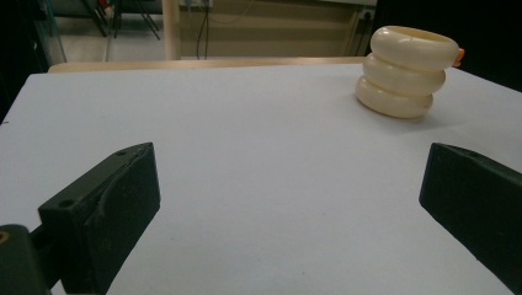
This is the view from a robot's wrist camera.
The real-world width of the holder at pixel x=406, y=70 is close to 10.0 centimeters.
